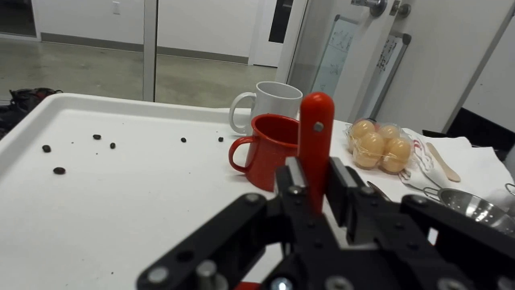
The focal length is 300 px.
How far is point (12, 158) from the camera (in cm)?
34.4
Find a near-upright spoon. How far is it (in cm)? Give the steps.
Pixel: (314, 145)
Endpoints: (298, 150), (329, 153)
Span in pixels = sqrt((329 - 298)**2 + (153 - 150)**2) = 31 px
Actual span ~ 1.7 cm
Distance from the camera = focal length * actual span / span in pixels = 300 * 1.7 / 31 = 16.5 cm
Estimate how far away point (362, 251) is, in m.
0.096
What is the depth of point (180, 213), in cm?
33.3
